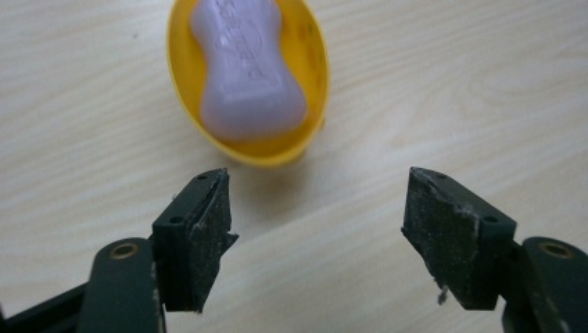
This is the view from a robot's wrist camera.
**Question:** Of the spot at x=581, y=143 and the spot at x=236, y=132, which has the smaller depth?
**Answer:** The spot at x=236, y=132

**Question:** Pick the nearer of the spot at x=20, y=282 and the spot at x=28, y=72.
**Answer:** The spot at x=20, y=282

**Question:** Please compare the spot at x=276, y=92 and the spot at x=74, y=262 and say which is nearer to the camera.
**Answer:** The spot at x=276, y=92

**Question:** Where along the depth axis is the spot at x=290, y=249, counting from the camera? Roughly is fine.
**Answer:** Around 16 cm

